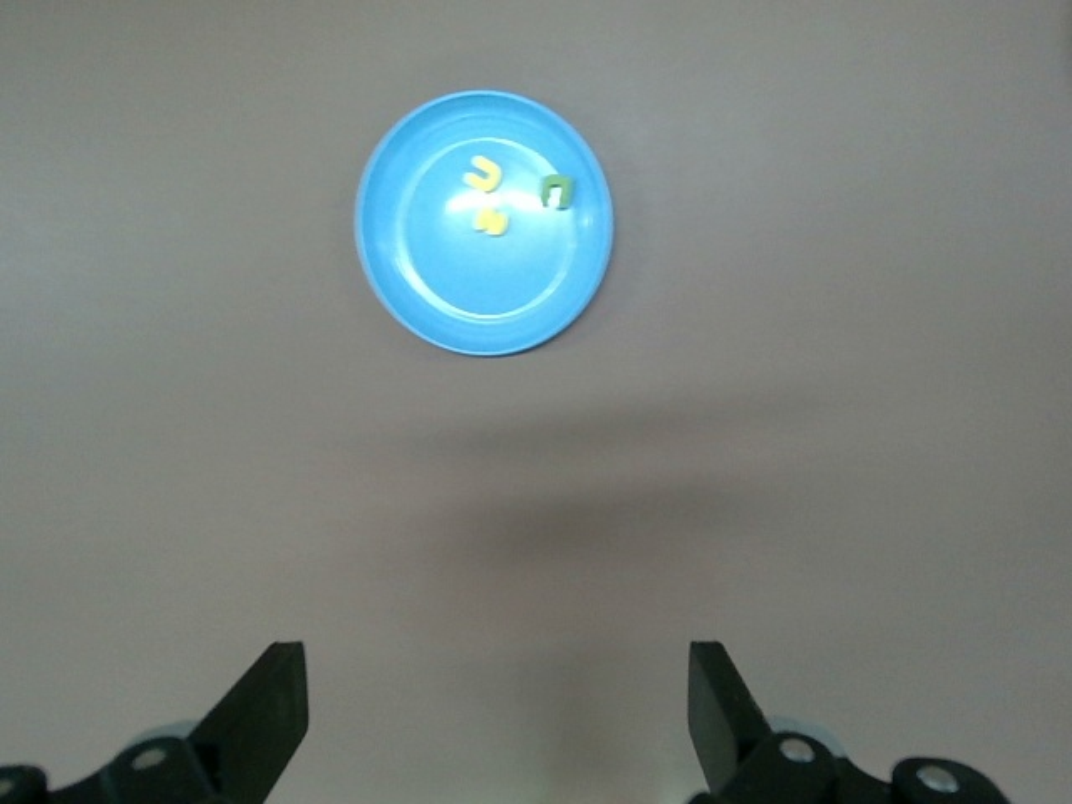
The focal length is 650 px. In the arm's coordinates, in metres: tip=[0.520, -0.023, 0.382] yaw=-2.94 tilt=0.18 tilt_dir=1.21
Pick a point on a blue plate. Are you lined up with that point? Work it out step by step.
Blue plate: pixel (446, 295)
Spot straight below the gripper: (573, 373)
Error right in the image ≈ -0.103 m
Error up in the image ≈ 0.065 m
Image right, in the arm's axes = (cos(yaw), sin(yaw)) = (cos(-2.94), sin(-2.94)) = (-0.980, -0.200)
Image up, in the arm's axes = (-sin(yaw), cos(yaw)) = (0.200, -0.980)
Move = error right × image right + error up × image up = -0.103 × (-0.980, -0.200) + 0.065 × (0.200, -0.980) = (0.114, -0.043) m
Target = tip + move = (0.520, -0.023) + (0.114, -0.043) = (0.634, -0.066) m
Length of the move = √(0.114² + (-0.043)²) = 0.122 m
Lined up (within 0.02 m)? 0.122 ≥ 0.02, so no
